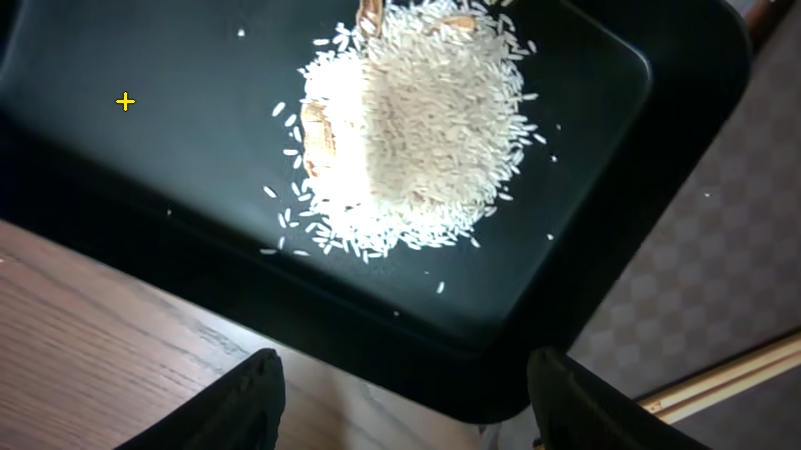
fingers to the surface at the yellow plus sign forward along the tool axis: 0.106 m
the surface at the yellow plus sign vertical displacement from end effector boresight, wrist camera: up by 0.044 m
